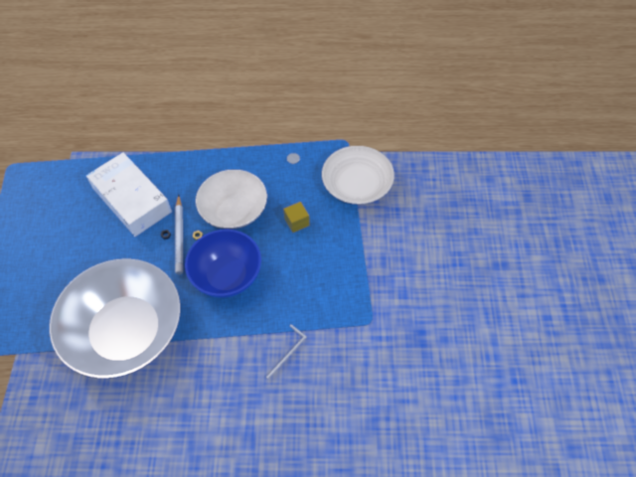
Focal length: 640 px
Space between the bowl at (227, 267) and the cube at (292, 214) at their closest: 0.06m
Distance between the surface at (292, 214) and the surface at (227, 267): 0.12m
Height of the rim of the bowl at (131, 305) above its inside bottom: 0.04m
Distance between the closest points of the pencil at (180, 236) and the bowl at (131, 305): 0.04m
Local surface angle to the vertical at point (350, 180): 90°
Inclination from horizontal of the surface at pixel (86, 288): 48°
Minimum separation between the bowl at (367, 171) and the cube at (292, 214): 0.05m
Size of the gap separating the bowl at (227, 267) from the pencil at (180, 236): 0.02m
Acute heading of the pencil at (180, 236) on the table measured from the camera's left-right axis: 83°
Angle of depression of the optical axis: 58°
